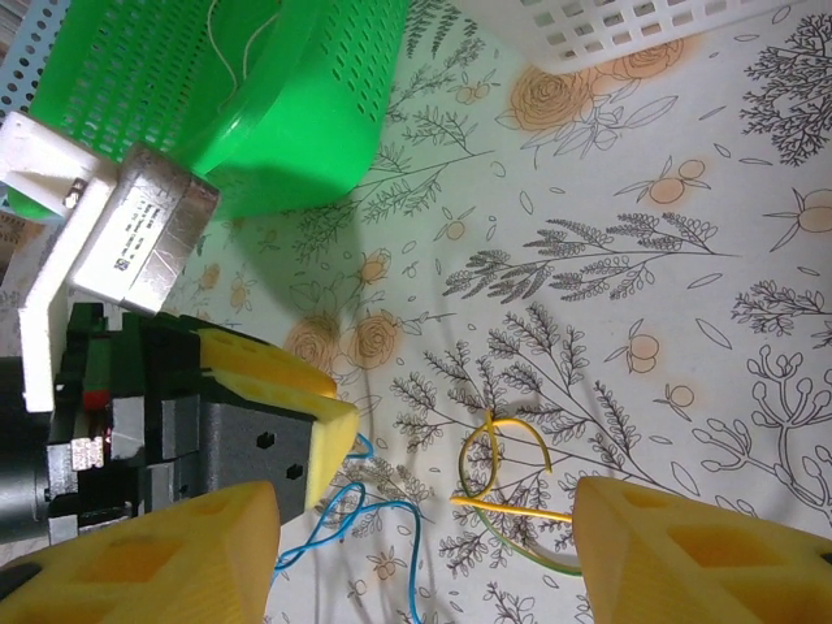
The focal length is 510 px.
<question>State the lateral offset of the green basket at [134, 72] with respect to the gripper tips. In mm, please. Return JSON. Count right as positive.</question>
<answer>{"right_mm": -211}</answer>
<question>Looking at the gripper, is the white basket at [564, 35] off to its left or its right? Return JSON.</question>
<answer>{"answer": "right"}</answer>
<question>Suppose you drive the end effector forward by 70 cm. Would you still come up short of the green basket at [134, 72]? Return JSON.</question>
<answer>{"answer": false}</answer>
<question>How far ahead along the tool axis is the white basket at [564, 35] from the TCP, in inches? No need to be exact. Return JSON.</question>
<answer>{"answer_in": 6}</answer>
